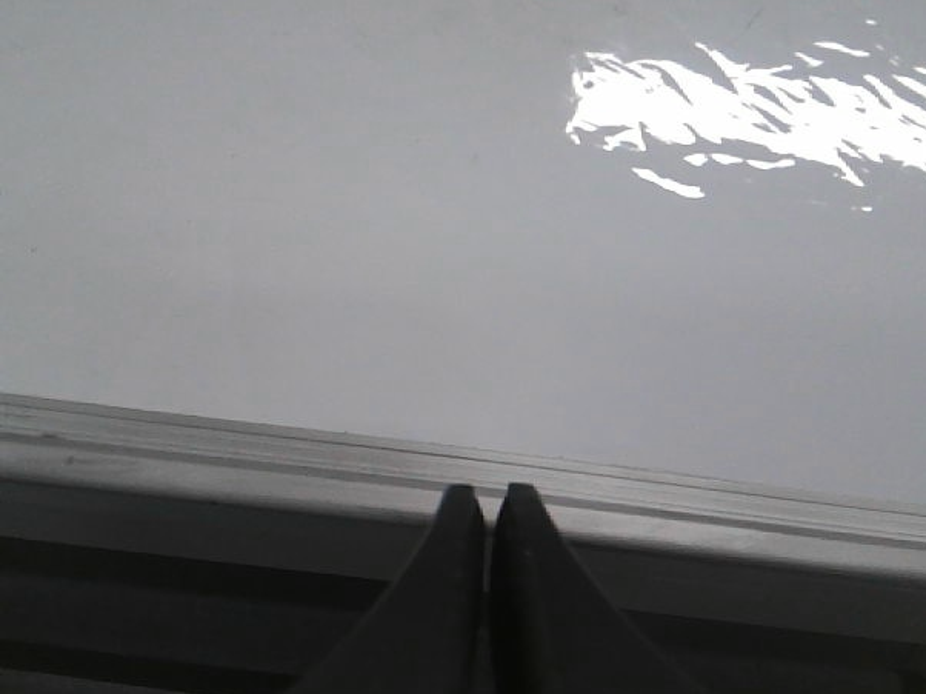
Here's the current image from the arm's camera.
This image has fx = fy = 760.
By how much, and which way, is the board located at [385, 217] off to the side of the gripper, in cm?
Left by 2.8 centimetres.

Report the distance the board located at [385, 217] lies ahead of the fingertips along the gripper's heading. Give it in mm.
108 millimetres.

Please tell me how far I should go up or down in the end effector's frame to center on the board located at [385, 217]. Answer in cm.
Up by 2.6 centimetres.

